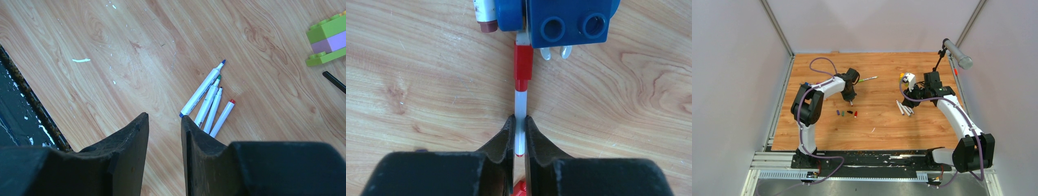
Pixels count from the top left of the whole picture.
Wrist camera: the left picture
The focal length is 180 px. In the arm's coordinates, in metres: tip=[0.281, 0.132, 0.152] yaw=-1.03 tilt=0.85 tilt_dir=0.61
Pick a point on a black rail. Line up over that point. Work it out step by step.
Black rail: pixel (16, 118)
Spot straight below the gripper: (175, 105)
Offset right in the picture ≈ -0.299 m
Offset up in the picture ≈ -0.027 m
Picture right, in the arm's axes = (cos(yaw), sin(yaw)) = (cos(-1.03), sin(-1.03)) = (0.515, -0.857)
Picture up, in the arm's axes = (-sin(yaw), cos(yaw)) = (0.857, 0.515)
Move = offset right × picture right + offset up × picture up = -0.299 × (0.515, -0.857) + (-0.027) × (0.857, 0.515) = (-0.177, 0.242) m
Goal = tip + move = (0.281, 0.132) + (-0.177, 0.242) = (0.104, 0.374) m
Length of the move = √((-0.177)² + 0.242²) = 0.300 m
Lined up before moving (within 0.02 m)? 0.300 ≥ 0.02, so no
